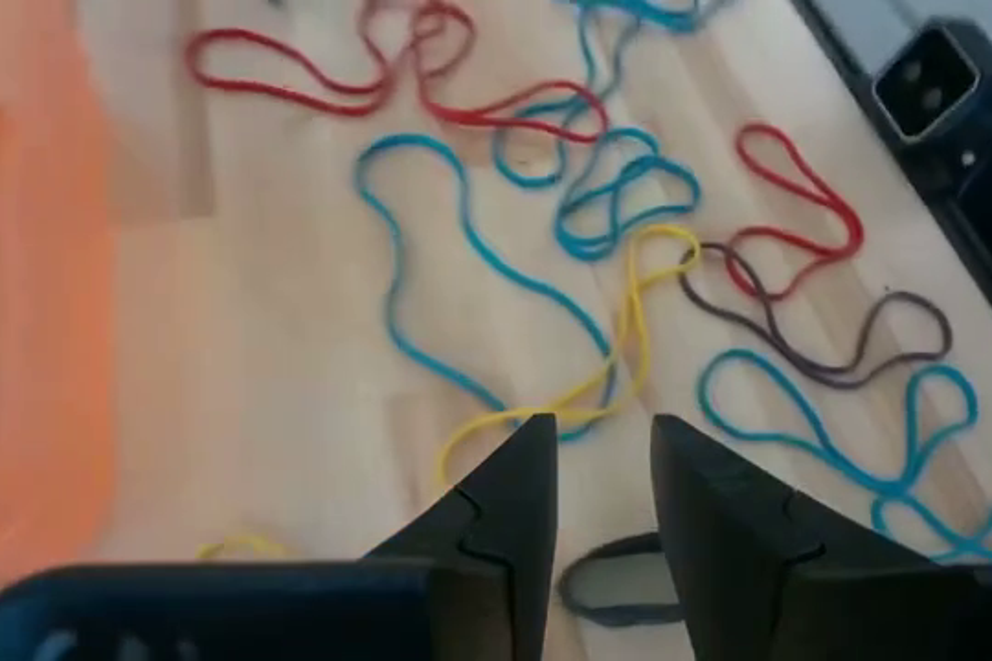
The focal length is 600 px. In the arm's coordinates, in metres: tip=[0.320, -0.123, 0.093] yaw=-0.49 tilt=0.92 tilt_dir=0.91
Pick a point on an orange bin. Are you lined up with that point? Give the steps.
Orange bin: at (35, 212)
Going straight down, the gripper lands at: (523, 543)
Offset right in the picture ≈ -0.167 m
Offset up in the picture ≈ 0.094 m
Picture right, in the arm's axes = (cos(yaw), sin(yaw)) = (cos(-0.49), sin(-0.49)) = (0.882, -0.471)
Picture up, in the arm's axes = (-sin(yaw), cos(yaw)) = (0.471, 0.882)
Move = offset right × picture right + offset up × picture up = -0.167 × (0.882, -0.471) + 0.094 × (0.471, 0.882) = (-0.103, 0.162) m
Goal = tip + move = (0.320, -0.123) + (-0.103, 0.162) = (0.217, 0.039) m
Length of the move = √((-0.103)² + 0.162²) = 0.192 m
Lined up (within 0.02 m)? 0.192 ≥ 0.02, so no
